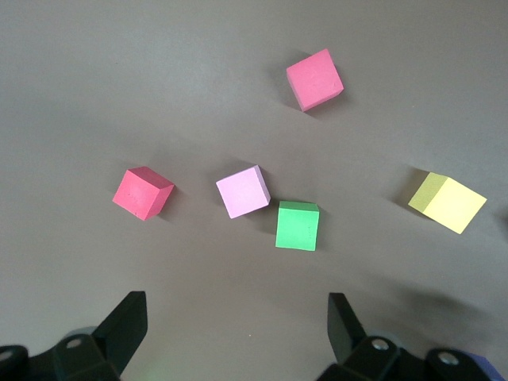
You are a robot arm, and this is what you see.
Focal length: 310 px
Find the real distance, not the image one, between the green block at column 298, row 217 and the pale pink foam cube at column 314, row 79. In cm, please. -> 19.6
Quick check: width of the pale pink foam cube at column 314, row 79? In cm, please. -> 6.3
